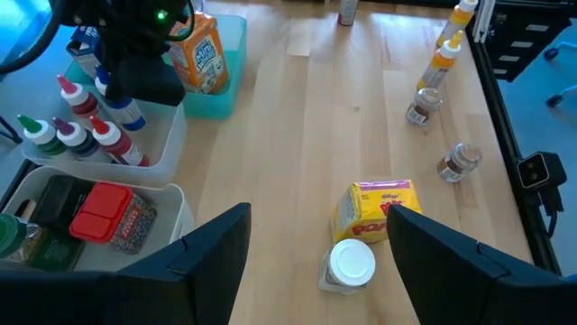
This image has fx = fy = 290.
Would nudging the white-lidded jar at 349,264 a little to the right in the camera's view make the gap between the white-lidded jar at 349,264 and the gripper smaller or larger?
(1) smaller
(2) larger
(2) larger
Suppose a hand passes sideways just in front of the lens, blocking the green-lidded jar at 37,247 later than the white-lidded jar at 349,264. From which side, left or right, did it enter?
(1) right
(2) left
(1) right
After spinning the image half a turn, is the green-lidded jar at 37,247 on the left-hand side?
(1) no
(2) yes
(1) no
